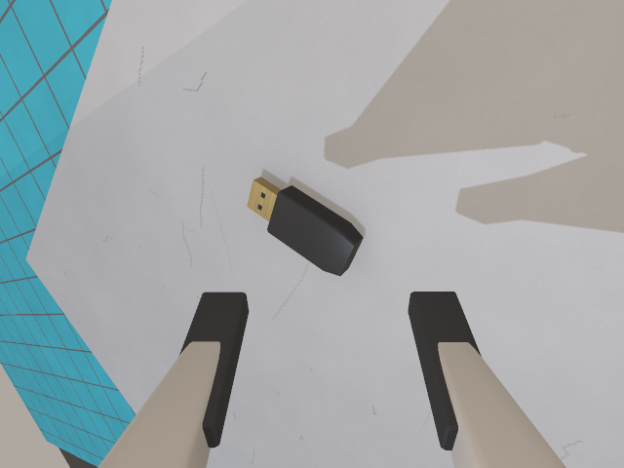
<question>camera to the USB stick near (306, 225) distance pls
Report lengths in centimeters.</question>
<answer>Its depth is about 13.5cm.</answer>
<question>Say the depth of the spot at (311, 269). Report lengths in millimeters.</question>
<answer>That's 153mm.</answer>
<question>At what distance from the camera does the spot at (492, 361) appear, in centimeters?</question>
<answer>That's 12.6cm.</answer>
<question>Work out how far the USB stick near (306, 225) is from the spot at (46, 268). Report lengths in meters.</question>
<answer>My estimate is 0.258m.</answer>
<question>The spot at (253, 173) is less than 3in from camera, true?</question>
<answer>no</answer>
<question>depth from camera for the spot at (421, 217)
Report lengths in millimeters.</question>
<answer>About 120mm from the camera.</answer>
